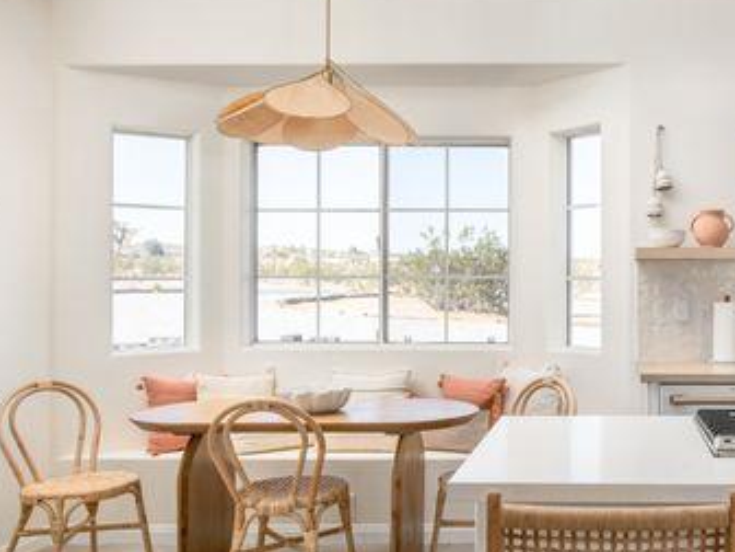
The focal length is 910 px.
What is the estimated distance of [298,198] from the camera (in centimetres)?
557

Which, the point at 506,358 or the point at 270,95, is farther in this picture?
the point at 506,358

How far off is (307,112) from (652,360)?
2.26 meters

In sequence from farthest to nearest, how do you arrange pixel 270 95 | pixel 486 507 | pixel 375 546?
pixel 375 546
pixel 270 95
pixel 486 507

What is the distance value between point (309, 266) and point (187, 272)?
71cm

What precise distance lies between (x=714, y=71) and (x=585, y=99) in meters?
0.69

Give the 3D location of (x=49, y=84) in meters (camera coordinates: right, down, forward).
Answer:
(-1.64, -0.99, 5.00)

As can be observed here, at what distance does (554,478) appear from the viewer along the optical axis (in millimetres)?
1882

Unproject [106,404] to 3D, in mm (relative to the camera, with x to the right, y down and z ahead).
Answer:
(-1394, 691, 5073)

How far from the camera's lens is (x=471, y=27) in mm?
4759

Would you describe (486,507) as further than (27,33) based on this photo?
No

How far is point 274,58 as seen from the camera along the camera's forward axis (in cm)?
489

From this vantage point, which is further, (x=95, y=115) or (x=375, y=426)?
(x=95, y=115)

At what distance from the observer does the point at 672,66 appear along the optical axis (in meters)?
4.64

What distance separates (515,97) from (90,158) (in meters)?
2.36

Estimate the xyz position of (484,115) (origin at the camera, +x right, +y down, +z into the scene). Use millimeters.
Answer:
(683, -934, 5297)

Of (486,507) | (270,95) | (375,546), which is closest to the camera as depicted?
(486,507)

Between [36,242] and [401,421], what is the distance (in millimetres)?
2230

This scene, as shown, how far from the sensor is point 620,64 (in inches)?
185

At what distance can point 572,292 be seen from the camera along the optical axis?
5173 mm

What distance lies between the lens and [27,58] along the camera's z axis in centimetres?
485

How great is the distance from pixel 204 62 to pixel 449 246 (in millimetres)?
1703

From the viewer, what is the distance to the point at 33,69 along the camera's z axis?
16.1 feet
